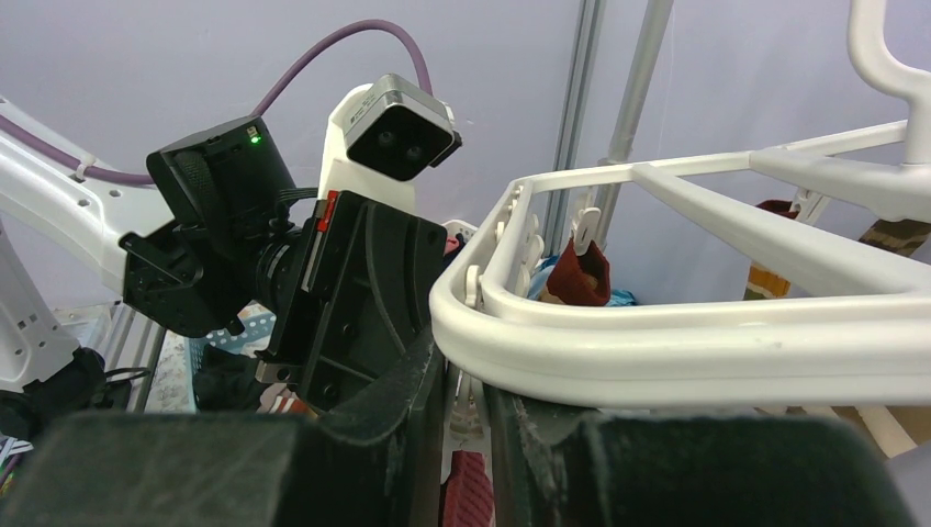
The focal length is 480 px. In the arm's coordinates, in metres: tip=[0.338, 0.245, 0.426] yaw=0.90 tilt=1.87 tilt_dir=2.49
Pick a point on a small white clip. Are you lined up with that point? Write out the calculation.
Small white clip: at (88, 159)
Where the gripper would land if lowered vertically: (467, 327)
Offset right in the image ≈ -0.256 m
Offset up in the image ≈ 0.191 m
Image right, in the arm's axes = (cos(yaw), sin(yaw)) = (cos(0.90), sin(0.90)) = (0.622, 0.783)
Image up, in the arm's axes = (-sin(yaw), cos(yaw)) = (-0.783, 0.622)
Move = offset right · image right + offset up · image up = -0.256 · (0.622, 0.783) + 0.191 · (-0.783, 0.622) = (-0.309, -0.082) m
New position = tip + move = (0.338, 0.245) + (-0.309, -0.082) = (0.029, 0.163) m
Length of the move = √((-0.309)² + (-0.082)²) = 0.320 m
Lined up (within 0.02 m)? 0.320 ≥ 0.02, so no
